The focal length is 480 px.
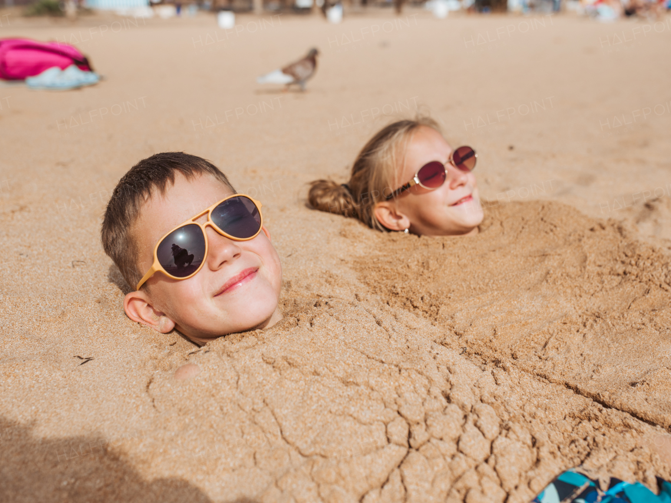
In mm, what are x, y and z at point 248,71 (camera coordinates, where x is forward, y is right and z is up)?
(8894, -1604, 3329)

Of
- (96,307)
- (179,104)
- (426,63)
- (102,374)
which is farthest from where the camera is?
(426,63)

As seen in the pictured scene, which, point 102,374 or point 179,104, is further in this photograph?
point 179,104

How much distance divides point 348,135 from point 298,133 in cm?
51

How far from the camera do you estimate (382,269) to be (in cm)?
260

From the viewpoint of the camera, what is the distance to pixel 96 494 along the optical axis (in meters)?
1.31

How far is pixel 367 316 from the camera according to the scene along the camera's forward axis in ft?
6.76

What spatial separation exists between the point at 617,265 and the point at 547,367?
1058 millimetres

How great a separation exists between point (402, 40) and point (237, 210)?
502 inches

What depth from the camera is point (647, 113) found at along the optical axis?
18.5ft

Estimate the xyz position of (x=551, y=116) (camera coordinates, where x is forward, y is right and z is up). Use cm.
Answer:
(563, 248, 155)

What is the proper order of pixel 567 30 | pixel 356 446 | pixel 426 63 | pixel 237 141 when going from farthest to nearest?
pixel 567 30 > pixel 426 63 > pixel 237 141 > pixel 356 446

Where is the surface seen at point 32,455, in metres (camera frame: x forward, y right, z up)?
(1.39, -0.89, -0.60)

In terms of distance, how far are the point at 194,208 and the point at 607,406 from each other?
1628 millimetres

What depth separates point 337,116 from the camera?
5.62 metres

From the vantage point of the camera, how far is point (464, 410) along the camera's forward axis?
1.57 metres

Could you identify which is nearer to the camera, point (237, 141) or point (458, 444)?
point (458, 444)

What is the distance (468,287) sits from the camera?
2.40 metres

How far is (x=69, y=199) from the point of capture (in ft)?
10.7

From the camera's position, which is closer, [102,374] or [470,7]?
[102,374]

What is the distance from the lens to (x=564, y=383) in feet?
5.77

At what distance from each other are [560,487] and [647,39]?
1464 centimetres

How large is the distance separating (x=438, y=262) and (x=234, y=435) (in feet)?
5.03
